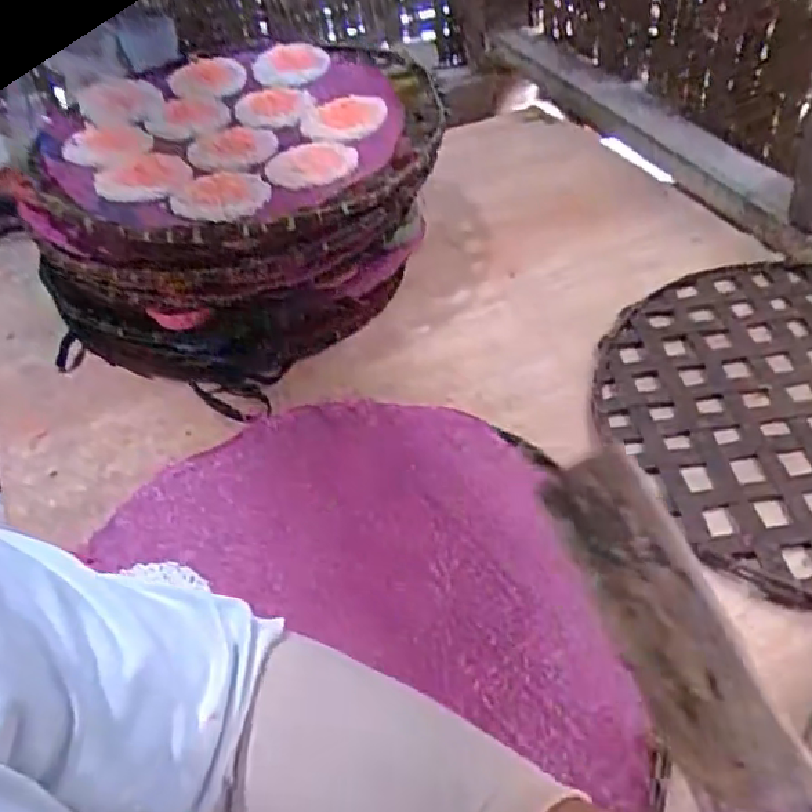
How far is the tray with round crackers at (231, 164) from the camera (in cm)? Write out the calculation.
Edges: (28, 159), (437, 159)
Real size: about 37.6 cm
Size in pixels = 437 - 28 = 409 px
Focal length: about 820 px
Depth = focal length * real size / size in pixels = 820 * 37.6 / 409 = 75.4 cm
